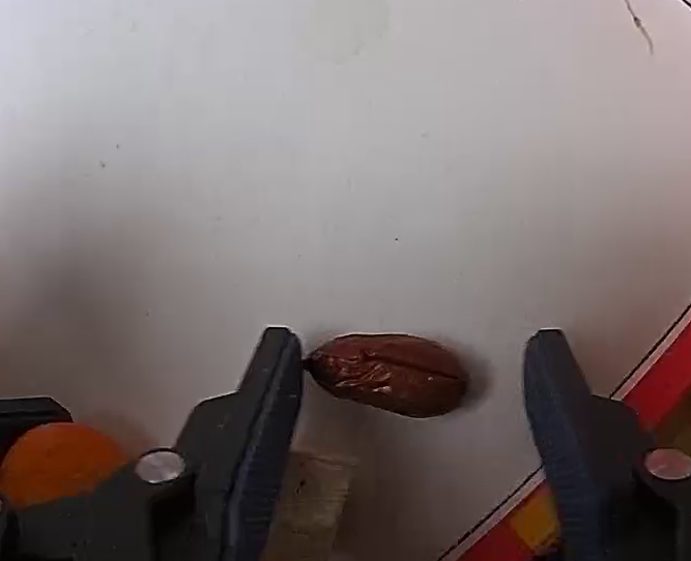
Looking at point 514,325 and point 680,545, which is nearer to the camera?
point 680,545

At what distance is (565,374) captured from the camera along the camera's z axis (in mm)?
104

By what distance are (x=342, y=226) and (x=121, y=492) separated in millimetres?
85

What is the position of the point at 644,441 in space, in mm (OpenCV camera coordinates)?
(44, 25, 86)

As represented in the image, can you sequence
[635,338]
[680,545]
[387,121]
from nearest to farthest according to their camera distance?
[680,545]
[635,338]
[387,121]

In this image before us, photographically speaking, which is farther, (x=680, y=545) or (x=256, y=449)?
(x=256, y=449)

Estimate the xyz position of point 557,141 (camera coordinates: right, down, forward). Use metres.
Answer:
(0.051, -0.033, 0.144)

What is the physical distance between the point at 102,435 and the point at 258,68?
0.325 feet

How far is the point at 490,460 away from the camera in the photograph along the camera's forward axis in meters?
0.130

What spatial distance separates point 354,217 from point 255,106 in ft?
0.133

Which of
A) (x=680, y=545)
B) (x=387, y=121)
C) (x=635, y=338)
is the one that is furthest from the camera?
(x=387, y=121)

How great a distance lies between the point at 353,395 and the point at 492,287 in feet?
0.127

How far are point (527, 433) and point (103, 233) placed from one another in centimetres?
11.3

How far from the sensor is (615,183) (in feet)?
0.457

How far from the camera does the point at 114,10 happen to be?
0.173 metres

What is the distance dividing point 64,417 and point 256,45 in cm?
10.7

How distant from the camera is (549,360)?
0.109 m

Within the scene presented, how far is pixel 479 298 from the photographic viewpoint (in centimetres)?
13.9

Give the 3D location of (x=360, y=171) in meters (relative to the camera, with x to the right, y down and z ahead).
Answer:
(0.003, -0.026, 0.149)

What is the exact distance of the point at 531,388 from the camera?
114mm

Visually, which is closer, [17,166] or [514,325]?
[514,325]

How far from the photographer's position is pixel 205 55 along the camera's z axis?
16.4 centimetres

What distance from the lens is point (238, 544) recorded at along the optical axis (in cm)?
7.7
